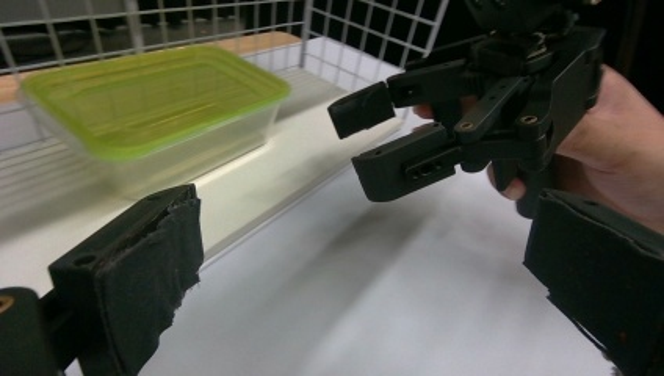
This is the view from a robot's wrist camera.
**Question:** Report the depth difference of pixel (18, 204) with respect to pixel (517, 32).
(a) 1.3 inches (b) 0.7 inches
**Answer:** (a) 1.3 inches

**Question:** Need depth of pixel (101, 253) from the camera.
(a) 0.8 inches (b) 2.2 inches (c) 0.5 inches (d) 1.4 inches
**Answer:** (b) 2.2 inches

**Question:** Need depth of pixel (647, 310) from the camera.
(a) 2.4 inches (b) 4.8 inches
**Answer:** (a) 2.4 inches

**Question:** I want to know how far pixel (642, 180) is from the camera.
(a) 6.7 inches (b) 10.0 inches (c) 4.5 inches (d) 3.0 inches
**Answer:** (a) 6.7 inches

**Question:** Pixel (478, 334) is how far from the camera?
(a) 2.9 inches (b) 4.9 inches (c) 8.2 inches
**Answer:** (c) 8.2 inches

